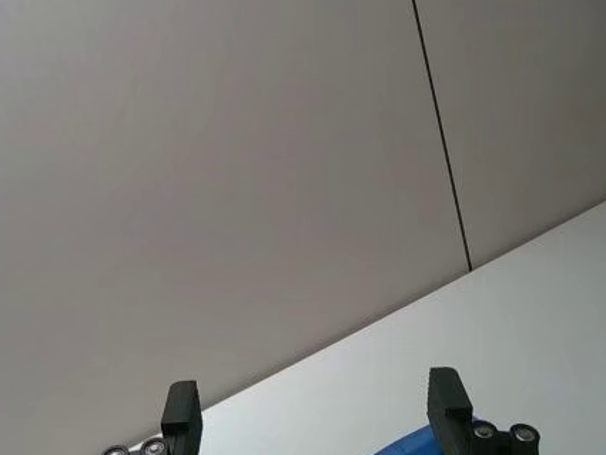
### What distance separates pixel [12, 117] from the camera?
17.5in

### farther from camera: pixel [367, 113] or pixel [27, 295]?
pixel [367, 113]

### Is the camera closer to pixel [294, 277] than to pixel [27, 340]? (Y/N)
N

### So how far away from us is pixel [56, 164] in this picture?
18.3in

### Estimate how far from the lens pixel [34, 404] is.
19.5in

